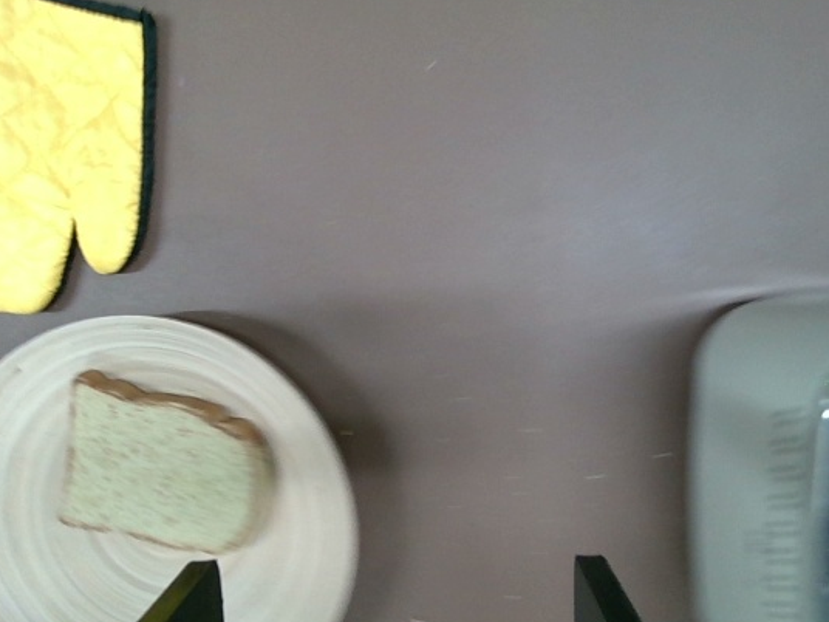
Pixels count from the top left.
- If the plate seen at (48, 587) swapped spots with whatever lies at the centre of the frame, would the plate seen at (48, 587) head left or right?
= right
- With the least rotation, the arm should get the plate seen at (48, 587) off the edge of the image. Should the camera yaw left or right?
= right
